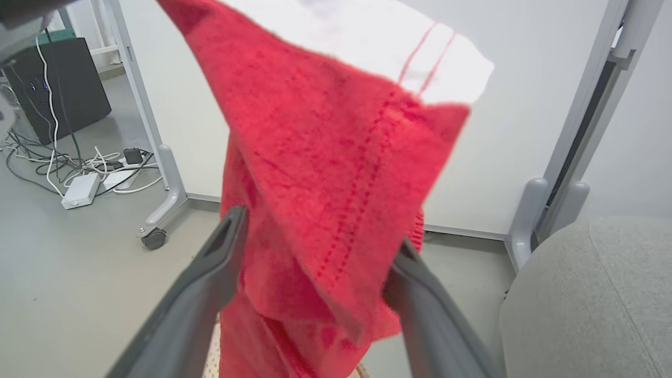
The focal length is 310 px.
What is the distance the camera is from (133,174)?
1.180 meters

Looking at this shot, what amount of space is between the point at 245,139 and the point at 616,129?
769 millimetres

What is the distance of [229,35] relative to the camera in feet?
0.254

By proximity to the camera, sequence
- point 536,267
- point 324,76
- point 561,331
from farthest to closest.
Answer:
1. point 536,267
2. point 561,331
3. point 324,76

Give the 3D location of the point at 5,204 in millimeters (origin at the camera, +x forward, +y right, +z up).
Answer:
(1023, -1255, -56)

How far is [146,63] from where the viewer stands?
0.735m

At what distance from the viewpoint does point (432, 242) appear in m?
0.869

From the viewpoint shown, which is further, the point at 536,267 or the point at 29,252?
the point at 29,252

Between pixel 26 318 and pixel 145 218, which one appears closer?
pixel 26 318

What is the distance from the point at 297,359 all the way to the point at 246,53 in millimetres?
130

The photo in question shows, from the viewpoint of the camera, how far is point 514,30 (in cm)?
55.8

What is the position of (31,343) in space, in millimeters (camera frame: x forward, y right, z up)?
(578, -664, -338)

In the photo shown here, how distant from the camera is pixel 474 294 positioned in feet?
2.380

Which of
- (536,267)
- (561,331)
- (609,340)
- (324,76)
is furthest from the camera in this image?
(536,267)

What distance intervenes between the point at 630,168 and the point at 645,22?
0.275m

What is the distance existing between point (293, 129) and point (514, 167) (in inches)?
28.54

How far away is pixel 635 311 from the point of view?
0.291m

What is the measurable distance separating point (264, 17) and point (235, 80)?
0.056 feet

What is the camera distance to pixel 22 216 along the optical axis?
959 mm

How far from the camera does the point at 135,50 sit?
2.364 ft

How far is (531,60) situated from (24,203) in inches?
63.68

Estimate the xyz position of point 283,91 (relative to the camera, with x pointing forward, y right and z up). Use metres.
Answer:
(0.077, -0.013, 0.025)

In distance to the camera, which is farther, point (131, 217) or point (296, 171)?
point (131, 217)
